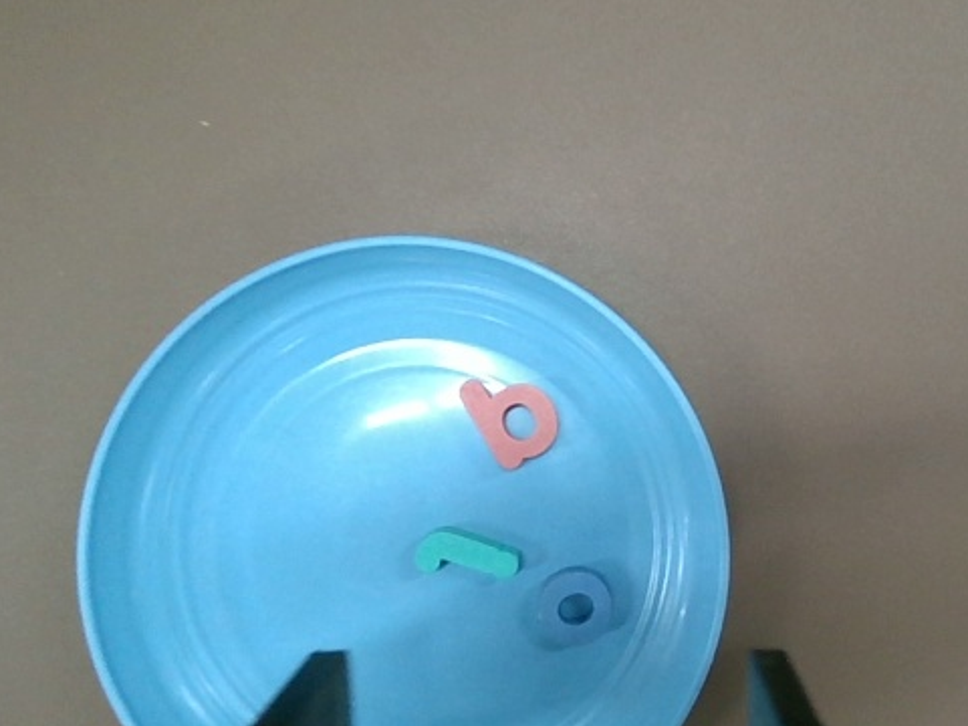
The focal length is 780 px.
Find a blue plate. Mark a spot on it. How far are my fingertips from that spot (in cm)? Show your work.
Where the fingertips would meet: at (550, 675), depth ≈ 16.4 cm
Blue plate: at (299, 487), depth ≈ 25.5 cm
Forward = object depth − fingertip depth = 25.5 − 16.4 = 9.1 cm
Right of the fingertips ≈ -8.8 cm
Down from the fingertips ≈ -2.7 cm
Distance = √(forward² + right² + down²) = √(9.1² + (-8.8)² + (-2.7)²) = 12.9 cm
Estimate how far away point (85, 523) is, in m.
0.231
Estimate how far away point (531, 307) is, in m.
0.250
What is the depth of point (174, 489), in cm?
24.7
